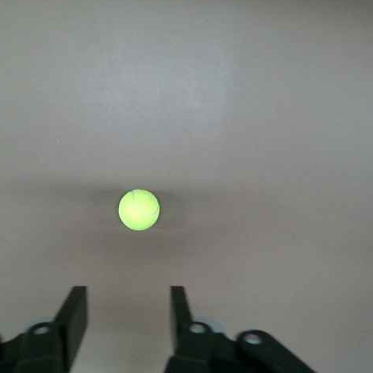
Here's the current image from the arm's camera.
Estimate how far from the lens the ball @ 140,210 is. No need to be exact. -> 44 cm
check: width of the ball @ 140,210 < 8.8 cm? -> yes
